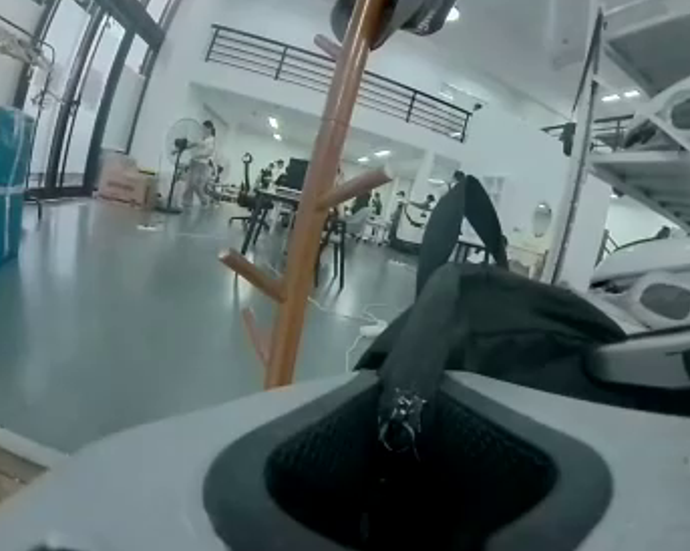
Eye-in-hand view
The spot at (578, 25) lies at roughly 3.03 m from the camera.
The depth of the spot at (196, 226) is 3.81 m.
From the lens, the spot at (604, 362) is about 0.15 m away.
Of the spot at (590, 222) and the spot at (489, 49), the one nearer the lens is the spot at (590, 222).
The spot at (145, 29) lies at roughly 3.26 m from the camera.
The distance from the camera to the spot at (582, 43) is 3.35 m.
